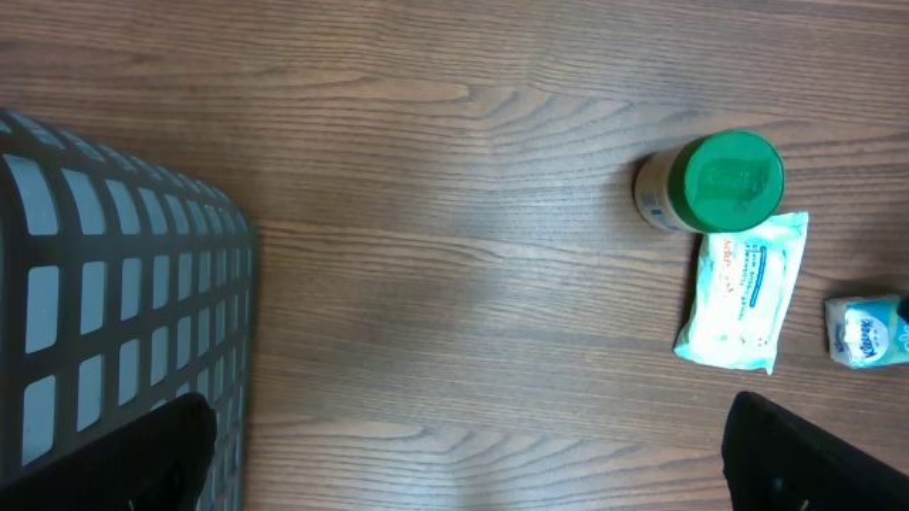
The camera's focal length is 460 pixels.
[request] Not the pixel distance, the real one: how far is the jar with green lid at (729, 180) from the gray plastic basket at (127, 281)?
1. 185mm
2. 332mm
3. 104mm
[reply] 2. 332mm
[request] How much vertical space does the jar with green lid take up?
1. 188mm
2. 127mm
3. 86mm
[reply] 3. 86mm
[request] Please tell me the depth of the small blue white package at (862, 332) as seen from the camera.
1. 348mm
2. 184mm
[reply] 1. 348mm
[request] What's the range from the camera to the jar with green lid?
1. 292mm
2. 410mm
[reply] 1. 292mm
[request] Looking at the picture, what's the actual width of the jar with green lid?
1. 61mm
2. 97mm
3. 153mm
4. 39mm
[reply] 1. 61mm
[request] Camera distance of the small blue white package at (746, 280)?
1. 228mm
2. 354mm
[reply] 2. 354mm
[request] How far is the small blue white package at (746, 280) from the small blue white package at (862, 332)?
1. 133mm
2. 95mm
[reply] 2. 95mm
